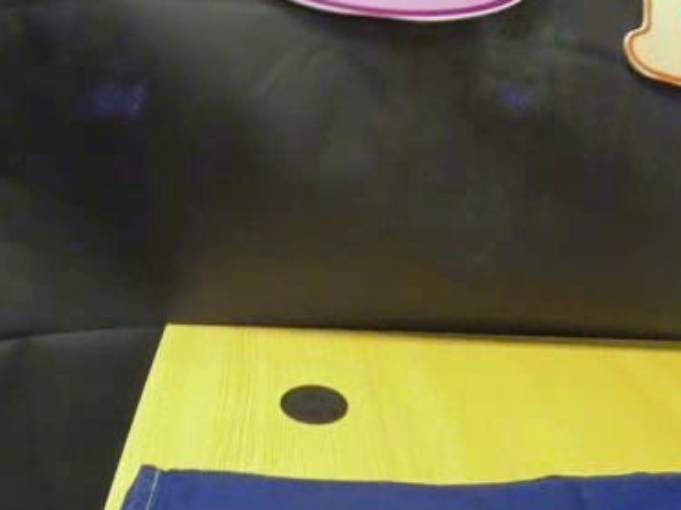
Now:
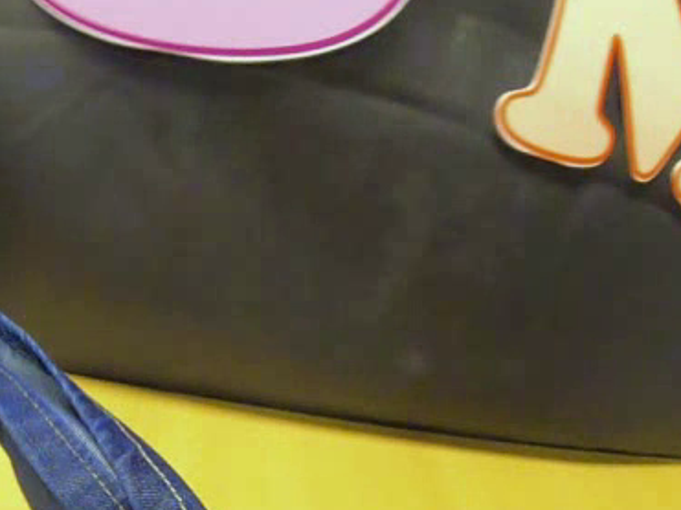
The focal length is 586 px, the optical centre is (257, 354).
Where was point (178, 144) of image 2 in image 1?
[390, 94]
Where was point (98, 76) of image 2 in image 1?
[316, 40]
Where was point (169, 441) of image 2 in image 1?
[410, 379]
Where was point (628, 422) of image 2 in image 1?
out of view
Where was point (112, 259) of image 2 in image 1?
[339, 205]
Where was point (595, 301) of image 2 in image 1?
out of view
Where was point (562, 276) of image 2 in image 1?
out of view
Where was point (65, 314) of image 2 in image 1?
[294, 265]
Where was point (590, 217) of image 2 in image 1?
out of view
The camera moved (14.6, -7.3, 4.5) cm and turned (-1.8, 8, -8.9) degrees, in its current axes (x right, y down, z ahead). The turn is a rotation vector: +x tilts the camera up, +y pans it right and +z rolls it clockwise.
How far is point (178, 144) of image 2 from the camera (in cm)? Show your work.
In image 1: (390, 94)
Lens distortion: too large to triangulate
Depth ≈ 40.4 cm
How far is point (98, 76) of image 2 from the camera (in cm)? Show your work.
In image 1: (316, 40)
Lens distortion: too large to triangulate
Depth ≈ 37.0 cm
